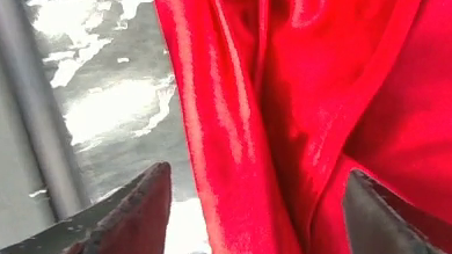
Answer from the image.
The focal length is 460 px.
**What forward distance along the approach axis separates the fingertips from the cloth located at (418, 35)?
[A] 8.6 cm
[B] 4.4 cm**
B

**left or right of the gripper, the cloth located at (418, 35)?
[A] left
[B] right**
B

